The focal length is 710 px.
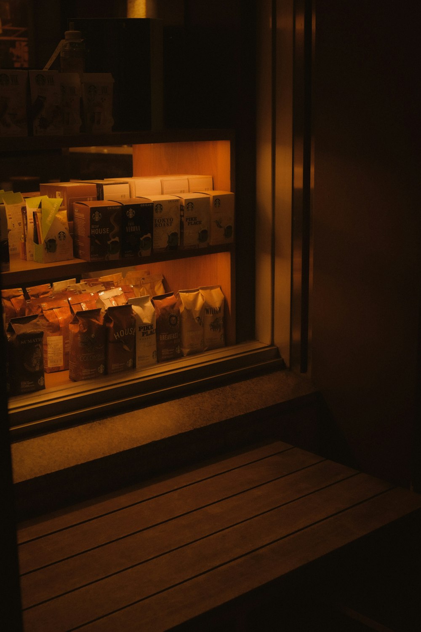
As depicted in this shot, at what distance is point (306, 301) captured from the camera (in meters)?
2.73

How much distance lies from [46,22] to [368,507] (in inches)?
105

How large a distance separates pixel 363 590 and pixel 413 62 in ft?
5.61

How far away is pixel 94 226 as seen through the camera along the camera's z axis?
2350mm

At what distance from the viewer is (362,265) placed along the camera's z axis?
251cm

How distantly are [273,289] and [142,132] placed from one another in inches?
31.7

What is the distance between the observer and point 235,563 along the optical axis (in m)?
1.81

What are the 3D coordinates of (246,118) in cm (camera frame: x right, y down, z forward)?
(13, -74, 269)

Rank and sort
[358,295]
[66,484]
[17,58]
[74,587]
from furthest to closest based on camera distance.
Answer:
1. [17,58]
2. [358,295]
3. [66,484]
4. [74,587]

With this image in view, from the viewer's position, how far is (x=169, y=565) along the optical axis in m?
1.80

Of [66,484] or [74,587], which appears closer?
[74,587]

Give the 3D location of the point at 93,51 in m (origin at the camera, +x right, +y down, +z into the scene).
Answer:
(-0.40, -0.90, 2.44)

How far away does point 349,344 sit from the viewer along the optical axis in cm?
261

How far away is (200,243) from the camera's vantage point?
267 cm

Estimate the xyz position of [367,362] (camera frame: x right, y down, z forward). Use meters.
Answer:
(0.56, 0.17, 2.56)

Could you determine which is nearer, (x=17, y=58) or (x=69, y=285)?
(x=69, y=285)

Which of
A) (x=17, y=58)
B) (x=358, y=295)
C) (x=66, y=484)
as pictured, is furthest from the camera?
(x=17, y=58)

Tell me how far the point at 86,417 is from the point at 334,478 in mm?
828

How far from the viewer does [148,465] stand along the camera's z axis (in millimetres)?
2299

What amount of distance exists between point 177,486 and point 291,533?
0.42 meters

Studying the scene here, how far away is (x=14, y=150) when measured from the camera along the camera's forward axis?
2115 mm

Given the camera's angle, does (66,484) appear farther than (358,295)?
No

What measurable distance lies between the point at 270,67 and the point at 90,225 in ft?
2.99
